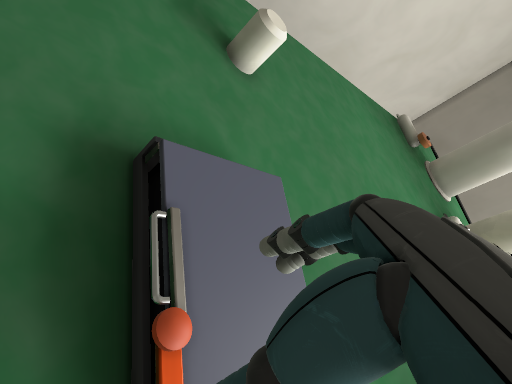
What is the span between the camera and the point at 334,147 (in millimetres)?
753

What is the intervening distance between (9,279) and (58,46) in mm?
255

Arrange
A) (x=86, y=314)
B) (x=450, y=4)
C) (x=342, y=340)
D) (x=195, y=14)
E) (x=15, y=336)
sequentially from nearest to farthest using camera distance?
(x=342, y=340) → (x=15, y=336) → (x=86, y=314) → (x=195, y=14) → (x=450, y=4)

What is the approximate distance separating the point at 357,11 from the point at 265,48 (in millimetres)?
1616

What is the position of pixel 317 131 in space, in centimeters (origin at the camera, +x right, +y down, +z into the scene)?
(13.6, -13.3, 72.9)

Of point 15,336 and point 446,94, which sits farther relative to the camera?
point 446,94

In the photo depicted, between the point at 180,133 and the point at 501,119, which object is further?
the point at 501,119

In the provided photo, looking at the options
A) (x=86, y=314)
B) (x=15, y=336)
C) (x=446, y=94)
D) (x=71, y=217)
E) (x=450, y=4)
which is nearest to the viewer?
(x=15, y=336)

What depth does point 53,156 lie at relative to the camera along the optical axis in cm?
30.1

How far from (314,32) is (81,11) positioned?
5.910ft

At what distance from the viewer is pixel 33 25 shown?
35.0cm

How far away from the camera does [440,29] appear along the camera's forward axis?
82.32 inches

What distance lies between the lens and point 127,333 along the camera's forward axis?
27.6 centimetres

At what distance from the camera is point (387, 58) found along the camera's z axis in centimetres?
223.2

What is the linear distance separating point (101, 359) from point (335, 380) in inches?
9.60

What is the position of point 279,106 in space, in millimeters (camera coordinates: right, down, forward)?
(47, -170, 657)

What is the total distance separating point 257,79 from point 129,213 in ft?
1.38

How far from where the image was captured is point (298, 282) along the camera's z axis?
0.36 m

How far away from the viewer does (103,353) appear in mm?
258

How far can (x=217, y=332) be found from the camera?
0.27m

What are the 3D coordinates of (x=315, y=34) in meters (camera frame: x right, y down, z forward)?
(0.355, -0.940, 1.971)

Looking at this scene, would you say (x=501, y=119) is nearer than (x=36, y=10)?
No

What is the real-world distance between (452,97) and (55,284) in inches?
123.92
